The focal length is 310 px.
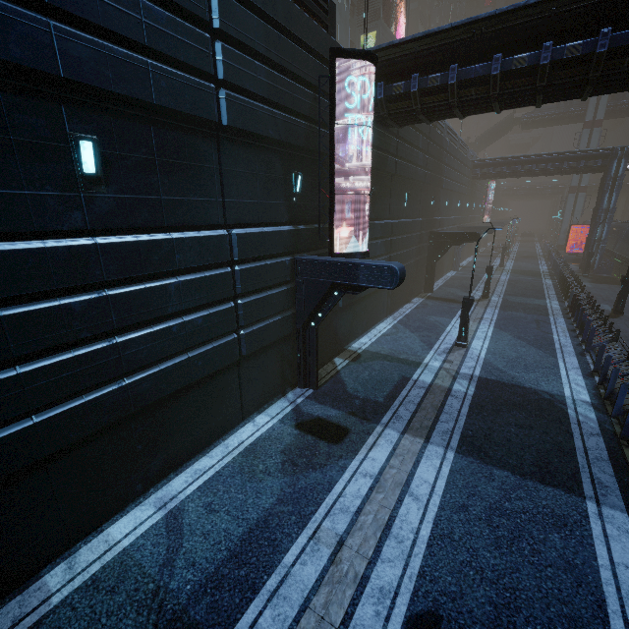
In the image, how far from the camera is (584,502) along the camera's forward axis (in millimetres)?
7152

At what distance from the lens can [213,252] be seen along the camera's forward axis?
7.75 metres

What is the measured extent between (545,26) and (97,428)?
15.8 m

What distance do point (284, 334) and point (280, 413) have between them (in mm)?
2617

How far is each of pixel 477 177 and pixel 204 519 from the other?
42.2 m

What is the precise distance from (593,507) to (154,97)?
12.6 meters

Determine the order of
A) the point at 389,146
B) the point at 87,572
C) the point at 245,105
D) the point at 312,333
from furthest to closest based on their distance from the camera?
the point at 389,146 → the point at 312,333 → the point at 245,105 → the point at 87,572

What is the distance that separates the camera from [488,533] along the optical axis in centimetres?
649

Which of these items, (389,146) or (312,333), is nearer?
(312,333)

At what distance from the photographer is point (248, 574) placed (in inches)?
228

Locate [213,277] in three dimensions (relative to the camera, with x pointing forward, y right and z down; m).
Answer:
(7.88, -2.52, -0.92)

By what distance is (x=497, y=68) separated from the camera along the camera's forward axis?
10.3 metres

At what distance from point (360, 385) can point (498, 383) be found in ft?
17.6

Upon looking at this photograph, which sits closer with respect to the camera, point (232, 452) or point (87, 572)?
point (87, 572)

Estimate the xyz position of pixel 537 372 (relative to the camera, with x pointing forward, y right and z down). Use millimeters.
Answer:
(12945, 9163, 2407)

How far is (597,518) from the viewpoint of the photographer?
678 cm

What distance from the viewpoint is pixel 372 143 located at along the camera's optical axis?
46.4 ft

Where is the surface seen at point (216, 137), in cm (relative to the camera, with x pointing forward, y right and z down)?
(766, -238, -432)

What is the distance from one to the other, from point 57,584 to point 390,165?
18.5 meters

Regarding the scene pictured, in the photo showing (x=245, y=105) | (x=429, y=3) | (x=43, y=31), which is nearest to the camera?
(x=43, y=31)

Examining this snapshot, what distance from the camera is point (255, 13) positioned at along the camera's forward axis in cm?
784

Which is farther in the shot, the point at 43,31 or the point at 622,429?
the point at 622,429

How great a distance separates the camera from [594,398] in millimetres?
11141
